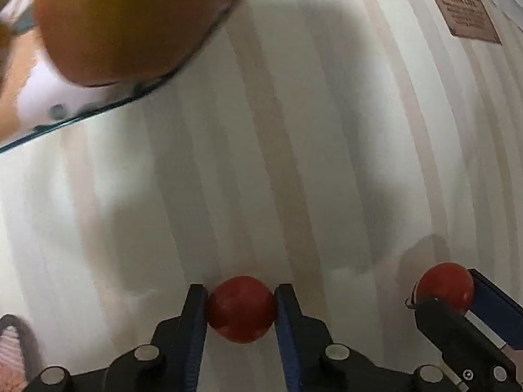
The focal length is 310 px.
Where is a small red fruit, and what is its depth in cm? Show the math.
Location: (240, 310)
Endpoints: (217, 287), (266, 332)
Span in the image = √((266 - 217)² + (332 - 287)²) = 67 px
Actual span ≈ 2.5 cm
Distance = focal length × actual span / span in the image = 310 × 2.5 / 67 = 11.6 cm
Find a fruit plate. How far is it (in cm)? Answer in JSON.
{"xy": [26, 99], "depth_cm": 10.8}
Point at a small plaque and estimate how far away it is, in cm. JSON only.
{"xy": [465, 14], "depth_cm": 15.4}
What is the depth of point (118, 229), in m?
0.12
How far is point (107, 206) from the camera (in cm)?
12.3
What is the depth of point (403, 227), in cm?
14.2
